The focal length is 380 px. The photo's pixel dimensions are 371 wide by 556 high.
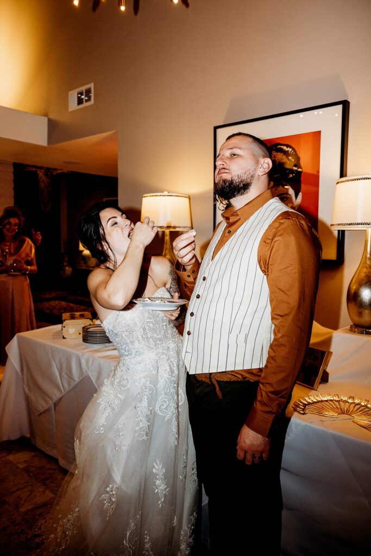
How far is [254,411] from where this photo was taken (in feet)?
4.11

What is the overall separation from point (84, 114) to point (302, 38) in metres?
2.48

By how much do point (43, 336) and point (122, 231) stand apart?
4.40ft

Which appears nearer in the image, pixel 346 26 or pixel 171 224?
pixel 346 26

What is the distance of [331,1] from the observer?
7.55 ft

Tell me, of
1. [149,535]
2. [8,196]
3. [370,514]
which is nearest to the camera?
[370,514]

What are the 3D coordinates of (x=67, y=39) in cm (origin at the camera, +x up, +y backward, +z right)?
(265, -420, -131)

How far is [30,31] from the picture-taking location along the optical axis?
4652 millimetres

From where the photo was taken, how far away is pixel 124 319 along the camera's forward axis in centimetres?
171

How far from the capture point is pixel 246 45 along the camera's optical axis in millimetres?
2742

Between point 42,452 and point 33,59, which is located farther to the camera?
point 33,59

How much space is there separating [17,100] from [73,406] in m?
4.32

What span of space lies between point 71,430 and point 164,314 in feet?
3.95

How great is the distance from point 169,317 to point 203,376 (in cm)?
43

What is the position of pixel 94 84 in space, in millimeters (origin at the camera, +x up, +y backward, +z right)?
(2010, -3928, -942)

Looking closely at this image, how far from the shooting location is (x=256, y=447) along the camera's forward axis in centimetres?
126

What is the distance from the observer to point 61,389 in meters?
2.44

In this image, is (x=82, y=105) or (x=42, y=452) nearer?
(x=42, y=452)

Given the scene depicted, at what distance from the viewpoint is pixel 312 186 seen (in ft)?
7.96

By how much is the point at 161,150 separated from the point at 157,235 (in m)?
0.79

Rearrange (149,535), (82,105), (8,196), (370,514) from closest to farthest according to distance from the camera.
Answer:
1. (370,514)
2. (149,535)
3. (82,105)
4. (8,196)

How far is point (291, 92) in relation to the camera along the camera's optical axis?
2.54 metres

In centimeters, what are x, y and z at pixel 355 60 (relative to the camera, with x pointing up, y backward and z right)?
(129, -224, 101)
